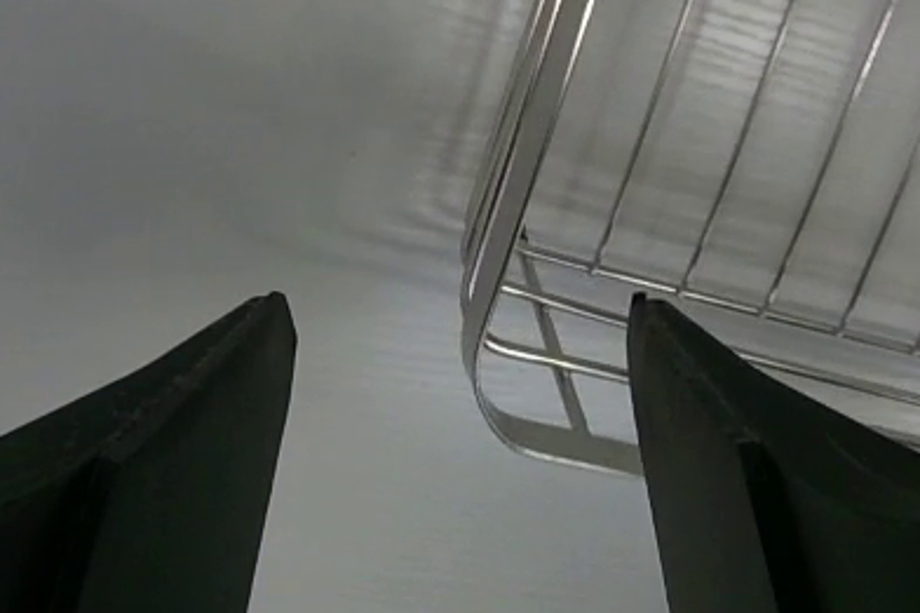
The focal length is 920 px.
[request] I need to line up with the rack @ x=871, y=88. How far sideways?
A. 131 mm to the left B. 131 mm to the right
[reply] B
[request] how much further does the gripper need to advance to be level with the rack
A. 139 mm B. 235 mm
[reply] A
